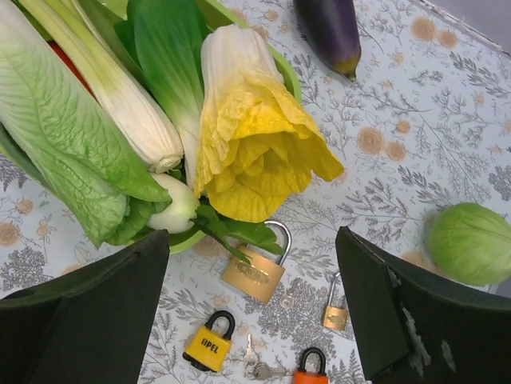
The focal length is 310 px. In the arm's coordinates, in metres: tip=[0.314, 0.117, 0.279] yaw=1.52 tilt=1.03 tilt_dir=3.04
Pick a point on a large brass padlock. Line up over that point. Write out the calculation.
Large brass padlock: at (254, 272)
Where the gripper would land: (241, 240)
Gap right in the picture ≈ 0.018 m
Gap up in the picture ≈ -0.038 m
Picture right, in the arm's axes = (cos(yaw), sin(yaw)) = (cos(1.52), sin(1.52)) = (0.051, 0.999)
Picture up, in the arm's axes = (-sin(yaw), cos(yaw)) = (-0.999, 0.051)
Move = gap right × picture right + gap up × picture up = 0.018 × (0.051, 0.999) + (-0.038) × (-0.999, 0.051) = (0.039, 0.016) m
New position = tip + move = (0.314, 0.117) + (0.039, 0.016) = (0.353, 0.133) m
Length of the move = √(0.039² + 0.016²) = 0.042 m
Lined up already (within 0.02 m)? 0.042 ≥ 0.02, so no
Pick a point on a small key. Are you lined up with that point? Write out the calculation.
Small key: at (285, 301)
Where the gripper would land: (241, 240)
Gap right in the picture ≈ 0.060 m
Gap up in the picture ≈ -0.076 m
Picture right, in the arm's axes = (cos(yaw), sin(yaw)) = (cos(1.52), sin(1.52)) = (0.051, 0.999)
Picture up, in the arm's axes = (-sin(yaw), cos(yaw)) = (-0.999, 0.051)
Move = gap right × picture right + gap up × picture up = 0.060 × (0.051, 0.999) + (-0.076) × (-0.999, 0.051) = (0.079, 0.056) m
New position = tip + move = (0.314, 0.117) + (0.079, 0.056) = (0.393, 0.173) m
Length of the move = √(0.079² + 0.056²) = 0.097 m
Lined up (within 0.02 m)? 0.097 ≥ 0.02, so no
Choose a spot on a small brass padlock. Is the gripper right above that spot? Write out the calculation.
Small brass padlock: at (335, 314)
Where the gripper would land: (241, 240)
Gap right in the picture ≈ 0.123 m
Gap up in the picture ≈ -0.092 m
Picture right, in the arm's axes = (cos(yaw), sin(yaw)) = (cos(1.52), sin(1.52)) = (0.051, 0.999)
Picture up, in the arm's axes = (-sin(yaw), cos(yaw)) = (-0.999, 0.051)
Move = gap right × picture right + gap up × picture up = 0.123 × (0.051, 0.999) + (-0.092) × (-0.999, 0.051) = (0.098, 0.118) m
New position = tip + move = (0.314, 0.117) + (0.098, 0.118) = (0.412, 0.235) m
Length of the move = √(0.098² + 0.118²) = 0.153 m
Lined up (within 0.02 m)? 0.153 ≥ 0.02, so no
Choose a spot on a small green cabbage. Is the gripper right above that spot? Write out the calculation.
Small green cabbage: at (471, 242)
Where the gripper would land: (241, 240)
Gap right in the picture ≈ 0.265 m
Gap up in the picture ≈ -0.003 m
Picture right, in the arm's axes = (cos(yaw), sin(yaw)) = (cos(1.52), sin(1.52)) = (0.051, 0.999)
Picture up, in the arm's axes = (-sin(yaw), cos(yaw)) = (-0.999, 0.051)
Move = gap right × picture right + gap up × picture up = 0.265 × (0.051, 0.999) + (-0.003) × (-0.999, 0.051) = (0.017, 0.265) m
New position = tip + move = (0.314, 0.117) + (0.017, 0.265) = (0.331, 0.382) m
Length of the move = √(0.017² + 0.265²) = 0.266 m
Lined up (within 0.02 m)? 0.266 ≥ 0.02, so no
